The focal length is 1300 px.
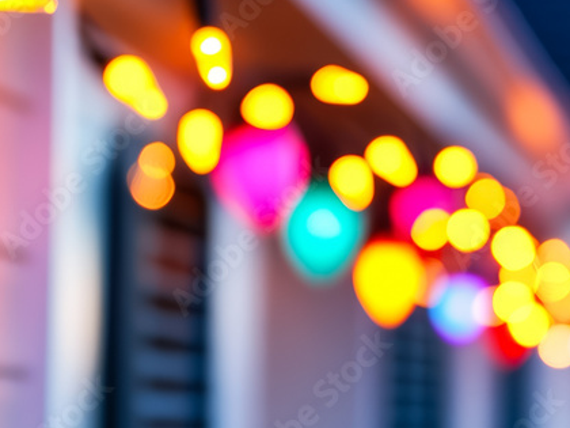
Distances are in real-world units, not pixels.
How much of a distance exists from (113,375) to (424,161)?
2.35 metres

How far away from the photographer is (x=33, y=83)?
2485 millimetres

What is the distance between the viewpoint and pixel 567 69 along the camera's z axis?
8845 mm

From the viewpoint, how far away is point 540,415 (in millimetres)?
9209

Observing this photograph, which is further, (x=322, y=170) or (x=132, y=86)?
(x=322, y=170)

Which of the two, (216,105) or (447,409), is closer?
(216,105)

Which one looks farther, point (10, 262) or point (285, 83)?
point (285, 83)

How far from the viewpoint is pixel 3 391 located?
2354 mm

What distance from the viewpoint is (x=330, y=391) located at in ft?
14.1

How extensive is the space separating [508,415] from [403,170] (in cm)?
494

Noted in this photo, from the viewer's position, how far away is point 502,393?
314 inches

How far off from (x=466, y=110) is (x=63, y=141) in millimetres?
2703

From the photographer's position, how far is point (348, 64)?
138 inches

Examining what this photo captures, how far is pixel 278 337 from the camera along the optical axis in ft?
13.4

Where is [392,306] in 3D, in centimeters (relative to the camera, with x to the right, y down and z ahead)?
(30, 26, 361)

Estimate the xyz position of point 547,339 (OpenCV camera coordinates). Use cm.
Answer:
(133, 63, 648)

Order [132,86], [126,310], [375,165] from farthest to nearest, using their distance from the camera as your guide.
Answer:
[375,165] → [126,310] → [132,86]

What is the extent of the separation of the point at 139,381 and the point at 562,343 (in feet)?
13.1

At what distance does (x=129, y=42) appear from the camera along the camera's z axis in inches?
122

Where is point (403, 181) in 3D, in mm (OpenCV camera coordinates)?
(318, -87, 3464)

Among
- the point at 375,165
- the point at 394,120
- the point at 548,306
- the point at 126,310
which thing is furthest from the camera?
the point at 548,306

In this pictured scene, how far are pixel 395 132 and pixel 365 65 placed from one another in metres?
0.90

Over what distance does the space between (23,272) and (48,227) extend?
0.32 ft
